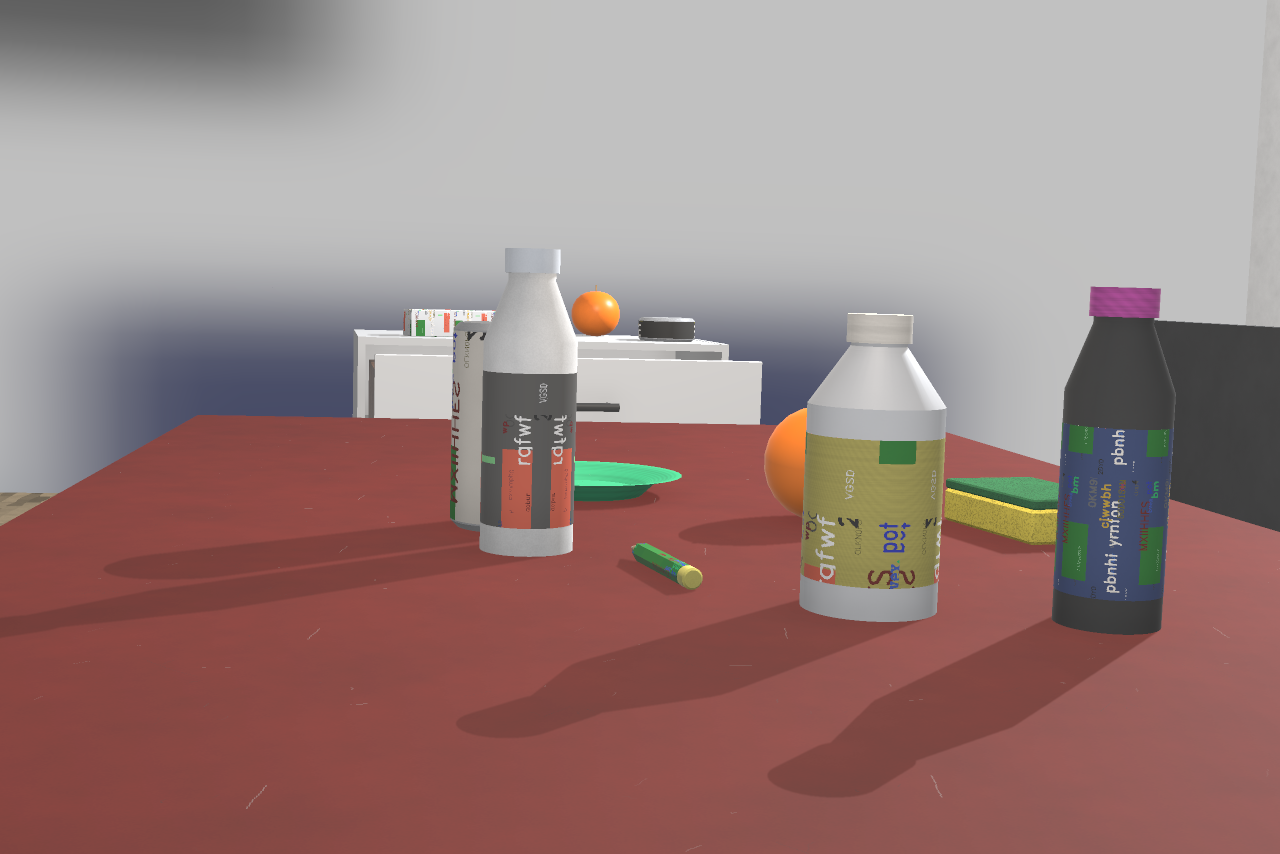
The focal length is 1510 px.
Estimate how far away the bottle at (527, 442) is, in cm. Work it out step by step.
True size: about 16.5 cm
Edges: (525, 556), (532, 248)
Apparent size = sqrt((532 - 525)^2 + (556 - 248)^2) = 308 px
Distance from the camera = focal length * true size / apparent size = 1510 * 16.5 / 308 = 80.9 cm
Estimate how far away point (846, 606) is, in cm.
68.0
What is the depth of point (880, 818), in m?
0.424
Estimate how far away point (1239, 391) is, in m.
1.449
